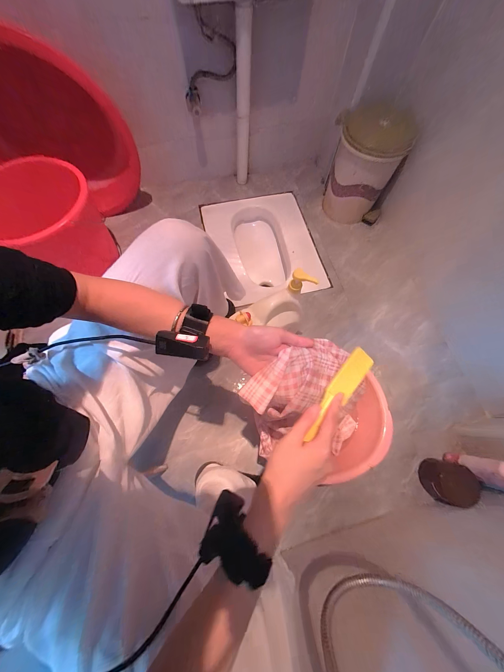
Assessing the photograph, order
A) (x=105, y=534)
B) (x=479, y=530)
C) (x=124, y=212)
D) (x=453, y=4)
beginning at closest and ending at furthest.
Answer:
1. (x=105, y=534)
2. (x=479, y=530)
3. (x=453, y=4)
4. (x=124, y=212)

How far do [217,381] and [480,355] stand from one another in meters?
0.908

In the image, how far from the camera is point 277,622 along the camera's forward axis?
287 millimetres

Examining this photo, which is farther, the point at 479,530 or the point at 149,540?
the point at 479,530

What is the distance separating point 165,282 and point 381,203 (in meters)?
1.026

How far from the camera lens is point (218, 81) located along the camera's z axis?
739mm

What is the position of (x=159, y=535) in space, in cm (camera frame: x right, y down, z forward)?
(-13.4, 28.7, 32.4)

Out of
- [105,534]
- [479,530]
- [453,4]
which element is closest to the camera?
[105,534]

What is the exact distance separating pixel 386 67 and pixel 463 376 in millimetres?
1056

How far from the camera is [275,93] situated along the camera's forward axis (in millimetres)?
816

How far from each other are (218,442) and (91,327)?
498 mm

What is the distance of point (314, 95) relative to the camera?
83.8 cm

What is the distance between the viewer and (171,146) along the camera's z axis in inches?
37.82

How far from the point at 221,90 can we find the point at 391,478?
1.368 metres

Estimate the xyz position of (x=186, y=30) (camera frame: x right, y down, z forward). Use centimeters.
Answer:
(-17.7, -82.6, 60.9)

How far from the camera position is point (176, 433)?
0.693 m

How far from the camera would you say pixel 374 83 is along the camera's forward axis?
768 mm

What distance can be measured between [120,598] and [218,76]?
1238 millimetres

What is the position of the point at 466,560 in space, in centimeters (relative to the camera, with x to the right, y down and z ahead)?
(42.0, 43.8, 43.9)

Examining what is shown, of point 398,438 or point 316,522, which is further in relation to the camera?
point 398,438

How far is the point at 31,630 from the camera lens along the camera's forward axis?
279 millimetres

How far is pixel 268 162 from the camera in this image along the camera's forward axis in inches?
40.94

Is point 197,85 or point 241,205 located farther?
point 241,205
